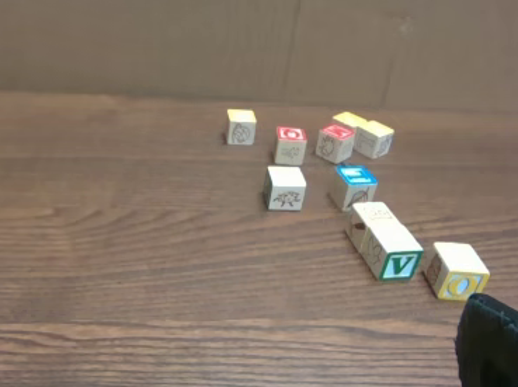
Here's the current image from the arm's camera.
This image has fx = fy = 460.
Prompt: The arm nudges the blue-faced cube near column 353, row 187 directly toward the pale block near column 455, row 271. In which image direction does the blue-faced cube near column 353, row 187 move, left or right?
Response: right

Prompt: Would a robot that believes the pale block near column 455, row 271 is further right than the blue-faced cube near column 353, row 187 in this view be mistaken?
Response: no

